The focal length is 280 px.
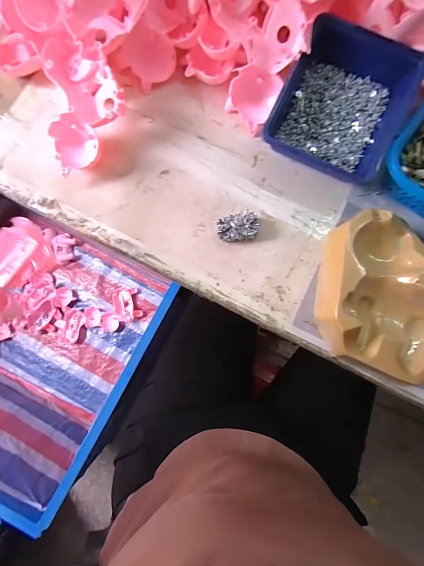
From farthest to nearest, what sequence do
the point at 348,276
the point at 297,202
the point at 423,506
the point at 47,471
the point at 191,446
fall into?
the point at 423,506
the point at 47,471
the point at 297,202
the point at 191,446
the point at 348,276

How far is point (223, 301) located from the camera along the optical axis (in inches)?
13.91

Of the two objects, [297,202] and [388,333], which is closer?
[388,333]

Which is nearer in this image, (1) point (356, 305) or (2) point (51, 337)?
(1) point (356, 305)

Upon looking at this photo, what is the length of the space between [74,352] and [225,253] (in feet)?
2.87

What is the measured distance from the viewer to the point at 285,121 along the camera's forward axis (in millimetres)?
364

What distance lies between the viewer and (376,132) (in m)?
0.35

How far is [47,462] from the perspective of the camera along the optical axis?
713 mm

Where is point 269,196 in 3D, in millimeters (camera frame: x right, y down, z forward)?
(78, -118, 375)

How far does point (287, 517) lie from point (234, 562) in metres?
0.08

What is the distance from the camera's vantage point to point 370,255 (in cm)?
33.7

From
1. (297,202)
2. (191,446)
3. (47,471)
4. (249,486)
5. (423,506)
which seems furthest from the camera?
(423,506)

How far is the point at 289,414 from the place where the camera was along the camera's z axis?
0.51 meters

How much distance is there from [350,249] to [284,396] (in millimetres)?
328

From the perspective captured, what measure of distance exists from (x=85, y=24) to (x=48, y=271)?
2.825ft

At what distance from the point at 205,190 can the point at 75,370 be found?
2.949 feet

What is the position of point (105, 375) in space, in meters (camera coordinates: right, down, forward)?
(-0.388, 0.339, 1.004)

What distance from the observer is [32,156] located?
0.37 metres

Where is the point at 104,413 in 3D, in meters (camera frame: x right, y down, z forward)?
(-0.227, 0.275, 0.581)

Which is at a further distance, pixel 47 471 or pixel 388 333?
pixel 47 471

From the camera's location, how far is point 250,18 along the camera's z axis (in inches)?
12.66

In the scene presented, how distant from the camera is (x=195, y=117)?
15.20 inches

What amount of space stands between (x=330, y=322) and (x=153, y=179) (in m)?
0.29
